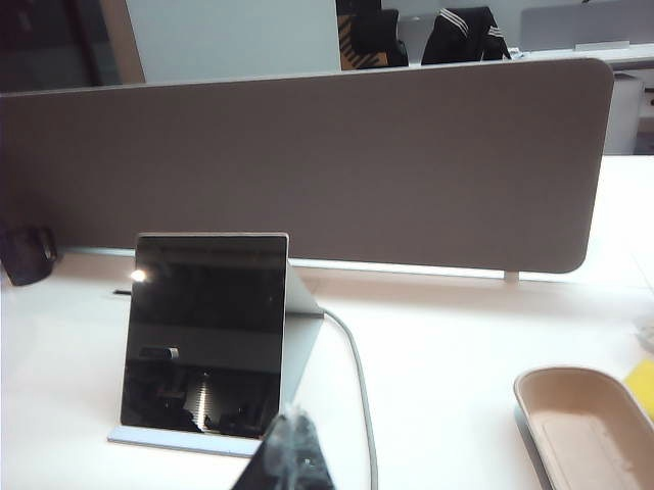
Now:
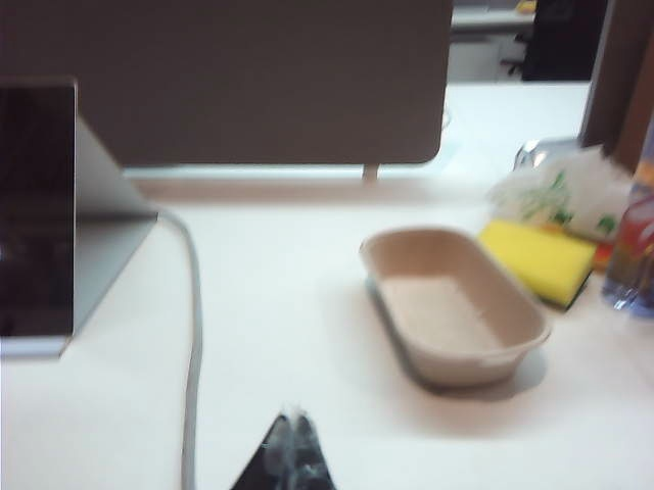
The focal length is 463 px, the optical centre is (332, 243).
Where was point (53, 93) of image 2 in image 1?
[270, 239]
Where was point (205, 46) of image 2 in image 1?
[370, 170]
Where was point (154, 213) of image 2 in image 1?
[322, 313]
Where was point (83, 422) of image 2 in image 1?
out of view
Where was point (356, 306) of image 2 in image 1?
[507, 439]
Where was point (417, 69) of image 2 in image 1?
[566, 193]
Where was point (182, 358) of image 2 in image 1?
[361, 472]
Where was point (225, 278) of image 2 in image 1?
[386, 389]
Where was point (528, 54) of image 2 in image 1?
out of view
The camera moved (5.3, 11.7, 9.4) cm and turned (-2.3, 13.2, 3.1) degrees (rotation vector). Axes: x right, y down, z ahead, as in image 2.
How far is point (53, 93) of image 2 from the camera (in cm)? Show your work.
Match in image 1: (270, 239)
Lens distortion: small
Corrected for the turn = (270, 239) rotated by (2.3, -13.2, -3.1) degrees = (155, 226)
Shift in y = 226 - 93 = 133 px
Pixels from centre = 226 - 243 = -17 px
Depth = (focal length · move down - pixels from centre · move ahead) / shift = (463 · 11.7 - (-17) · 9.4) / 133 = (5417.1 - (-159.8)) / 133 = 5576.9 / 133 = 41.9 cm
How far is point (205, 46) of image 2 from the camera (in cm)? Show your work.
Match in image 1: (370, 170)
Lens distortion: small
Corrected for the turn = (370, 170) rotated by (2.3, -13.2, -3.1) degrees = (258, 151)
Shift in y = 151 - 46 = 105 px
Pixels from centre = 151 - 243 = -92 px
Depth = (focal length · move down - pixels from centre · move ahead) / shift = (463 · 11.7 - (-92) · 9.4) / 105 = (5417.1 - (-864.8)) / 105 = 6281.9 / 105 = 59.8 cm
